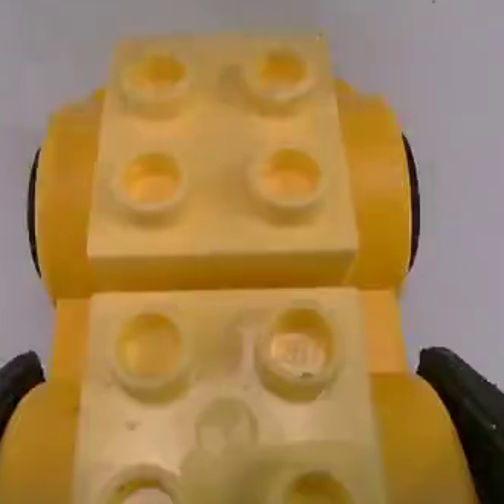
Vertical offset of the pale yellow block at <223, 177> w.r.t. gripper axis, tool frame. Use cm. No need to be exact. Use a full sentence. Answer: To line the gripper up with the pale yellow block at <223, 177> in its own frame, it must move 4 cm up.
